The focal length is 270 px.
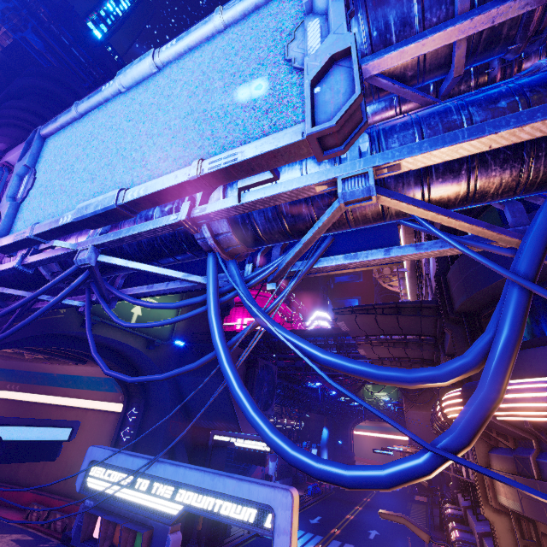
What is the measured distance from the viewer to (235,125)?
3322 mm

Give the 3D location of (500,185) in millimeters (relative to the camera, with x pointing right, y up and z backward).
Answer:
(2666, 1029, -3213)

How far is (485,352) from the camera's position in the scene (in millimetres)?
2771

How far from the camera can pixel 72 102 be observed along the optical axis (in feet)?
50.3

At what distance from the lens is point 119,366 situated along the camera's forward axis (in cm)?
2098

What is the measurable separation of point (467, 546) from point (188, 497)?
11.5 m

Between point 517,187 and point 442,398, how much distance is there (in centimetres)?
704

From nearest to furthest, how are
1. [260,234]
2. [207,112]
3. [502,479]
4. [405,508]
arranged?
[502,479]
[207,112]
[260,234]
[405,508]

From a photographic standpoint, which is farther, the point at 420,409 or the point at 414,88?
the point at 420,409

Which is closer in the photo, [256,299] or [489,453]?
[489,453]

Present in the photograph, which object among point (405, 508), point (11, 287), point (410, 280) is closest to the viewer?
point (11, 287)

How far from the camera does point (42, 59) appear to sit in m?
30.2

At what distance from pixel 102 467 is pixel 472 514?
15942 millimetres

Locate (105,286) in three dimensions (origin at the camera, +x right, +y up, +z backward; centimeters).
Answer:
(-408, -32, -665)

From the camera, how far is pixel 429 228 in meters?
3.36

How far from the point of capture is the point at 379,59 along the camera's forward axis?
13.0 ft

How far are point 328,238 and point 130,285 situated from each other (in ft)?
19.9

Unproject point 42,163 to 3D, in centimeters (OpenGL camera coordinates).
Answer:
(-498, 236, -589)

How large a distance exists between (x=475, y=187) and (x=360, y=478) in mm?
3434

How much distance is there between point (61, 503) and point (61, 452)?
4070 millimetres

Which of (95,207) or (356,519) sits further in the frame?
(356,519)

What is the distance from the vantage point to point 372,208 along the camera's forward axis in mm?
3758

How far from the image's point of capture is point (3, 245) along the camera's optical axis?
504cm
